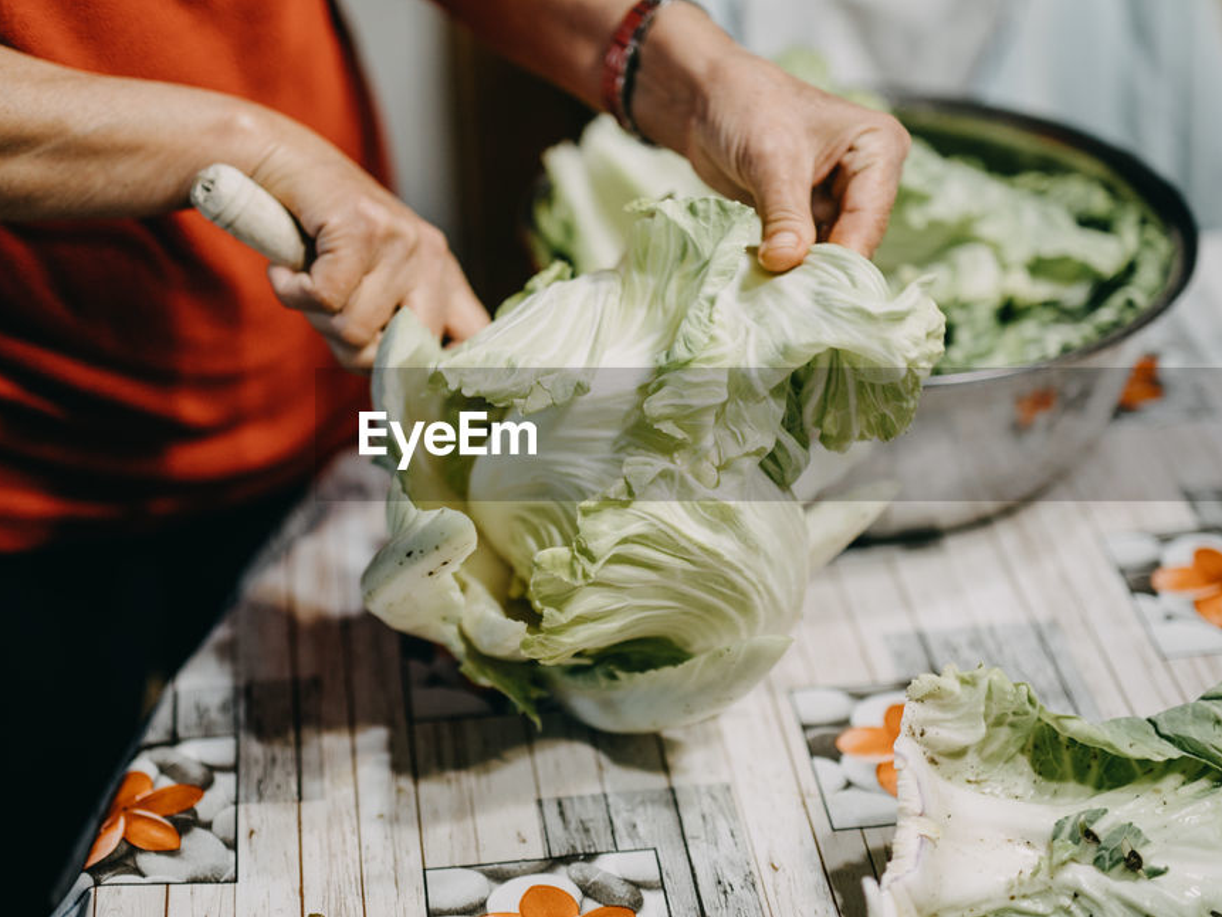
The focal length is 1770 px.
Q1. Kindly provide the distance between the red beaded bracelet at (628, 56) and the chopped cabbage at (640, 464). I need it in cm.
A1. 27.8 cm

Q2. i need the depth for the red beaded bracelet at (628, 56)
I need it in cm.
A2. 89.9 cm

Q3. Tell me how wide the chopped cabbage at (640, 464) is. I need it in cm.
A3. 18.2 cm

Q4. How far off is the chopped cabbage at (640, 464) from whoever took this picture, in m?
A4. 0.711 m

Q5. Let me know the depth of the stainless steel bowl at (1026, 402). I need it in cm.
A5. 84.7 cm

